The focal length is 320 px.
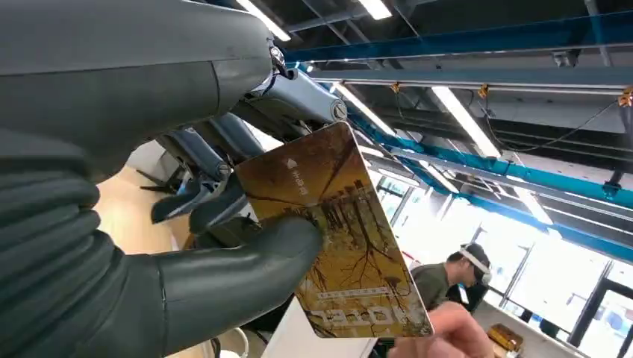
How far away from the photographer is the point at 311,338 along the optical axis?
0.49 metres

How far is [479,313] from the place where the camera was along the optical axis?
2.33 metres

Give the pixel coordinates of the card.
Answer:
(336, 239)
